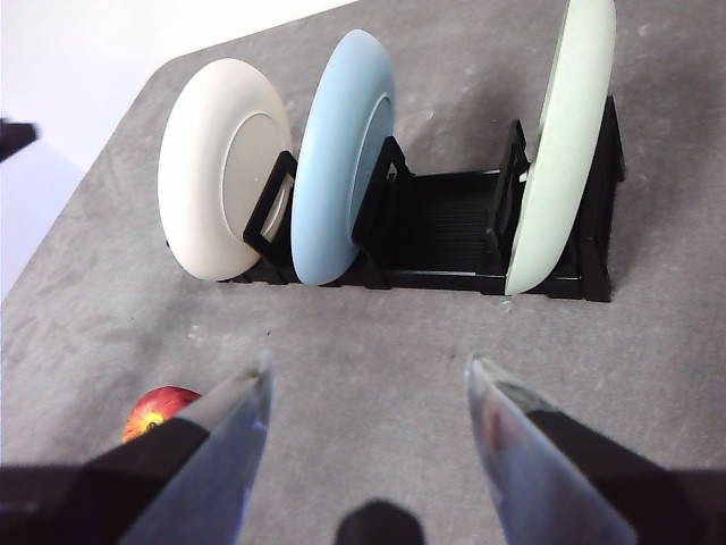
- distance from the rack at <454, 227> to the spot at pixel <184, 487>: 39.0 cm
- the spot at pixel <699, 34> distance from lens: 43.6 cm
- the rack at <454, 227> depth estimate: 45.0 cm
- further back: the spot at pixel <184, 487> or the spot at pixel <590, 223>: the spot at pixel <590, 223>
- depth of the spot at pixel <699, 57>: 42.4 cm
- proximity winner the spot at pixel <125, 404> vs the spot at pixel <668, 380>: the spot at pixel <668, 380>
- the spot at pixel <661, 342> distance from viewpoint: 32.8 cm
